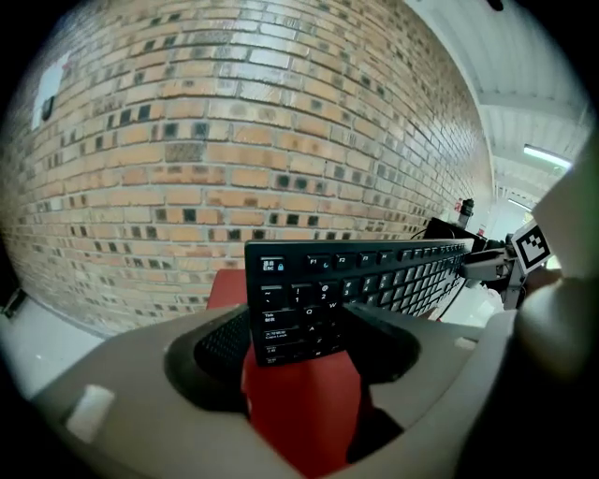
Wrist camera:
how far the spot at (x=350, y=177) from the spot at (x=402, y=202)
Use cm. They're about 37.9 cm apart.
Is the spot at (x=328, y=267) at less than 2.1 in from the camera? no
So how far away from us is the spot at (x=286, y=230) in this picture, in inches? The spot at (x=286, y=230) sits about 19.1 in away.
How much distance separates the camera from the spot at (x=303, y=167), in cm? 40.9 cm or so.
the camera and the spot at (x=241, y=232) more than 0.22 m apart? yes
